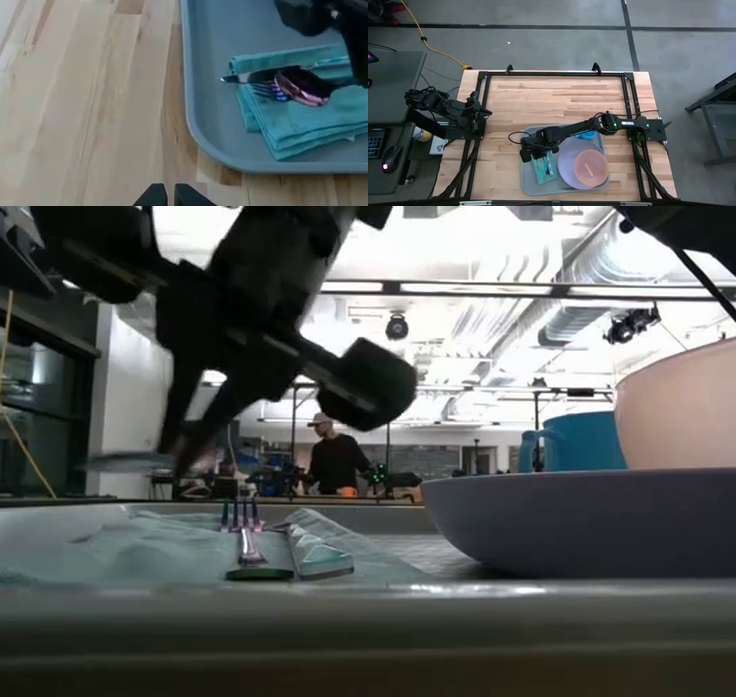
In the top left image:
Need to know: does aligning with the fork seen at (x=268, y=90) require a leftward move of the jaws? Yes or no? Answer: no
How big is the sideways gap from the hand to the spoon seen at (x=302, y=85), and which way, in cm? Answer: 16.1 cm to the right
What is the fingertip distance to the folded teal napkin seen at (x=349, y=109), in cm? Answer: approximately 32.6 cm
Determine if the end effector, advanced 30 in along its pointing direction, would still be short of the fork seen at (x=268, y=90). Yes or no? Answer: no
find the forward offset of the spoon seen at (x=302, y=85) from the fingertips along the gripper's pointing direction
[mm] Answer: approximately 266 mm
